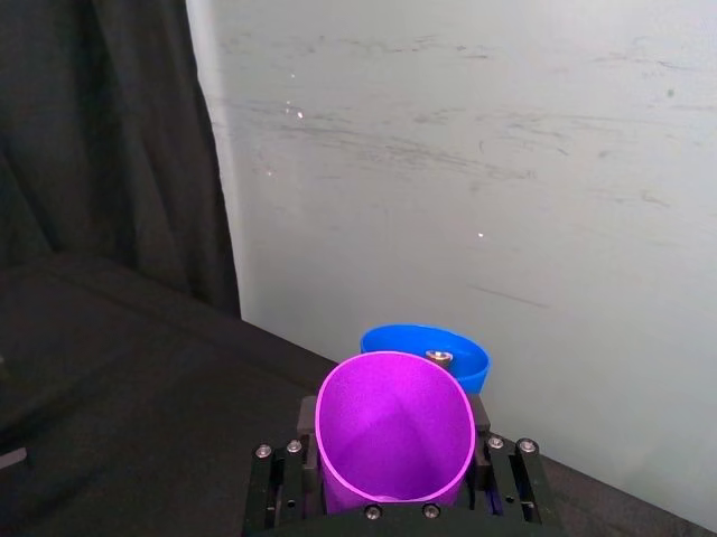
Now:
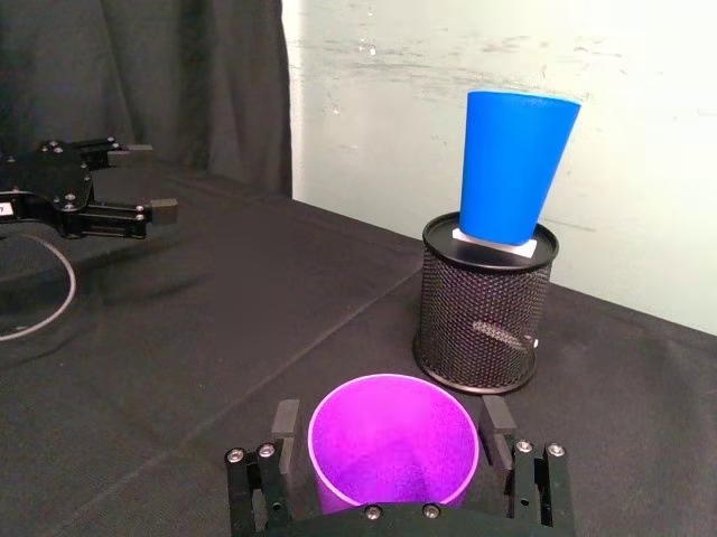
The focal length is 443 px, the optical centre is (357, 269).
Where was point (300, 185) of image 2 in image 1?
[242, 245]
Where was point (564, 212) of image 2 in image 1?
[513, 286]
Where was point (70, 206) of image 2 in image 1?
out of view
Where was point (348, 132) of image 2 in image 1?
[285, 195]
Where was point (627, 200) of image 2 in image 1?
[577, 279]
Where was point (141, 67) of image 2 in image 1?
[38, 156]
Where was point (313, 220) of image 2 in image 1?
[235, 346]
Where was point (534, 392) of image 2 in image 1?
out of view
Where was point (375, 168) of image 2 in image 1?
[316, 232]
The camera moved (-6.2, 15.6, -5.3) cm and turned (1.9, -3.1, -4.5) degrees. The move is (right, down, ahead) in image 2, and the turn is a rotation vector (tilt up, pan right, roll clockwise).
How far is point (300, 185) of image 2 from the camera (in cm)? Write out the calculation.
Match in image 1: (242, 245)
Lens distortion: small
Corrected for the turn = (242, 245) rotated by (-1.9, 3.1, 4.5) degrees = (269, 252)
Shift in y = 252 − 185 = 67 px
Pixels from centre = 252 − 269 = -17 px
Depth = (focal length × move down − pixels from centre × move ahead) ÷ shift = (443 × 15.6 − (-17) × (-5.3)) ÷ 67 = (6910.8 − 90.1) ÷ 67 = 6820.7 ÷ 67 = 101.8 cm
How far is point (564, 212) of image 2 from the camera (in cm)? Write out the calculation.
Match in image 1: (513, 286)
Lens distortion: small
Corrected for the turn = (513, 286) rotated by (-1.9, 3.1, 4.5) degrees = (538, 315)
Shift in y = 315 − 212 = 103 px
Pixels from centre = 315 − 269 = 46 px
Depth = (focal length × move down − pixels from centre × move ahead) ÷ shift = (443 × 15.6 − 46 × (-5.3)) ÷ 103 = (6910.8 − (-243.8)) ÷ 103 = 7154.6 ÷ 103 = 69.5 cm
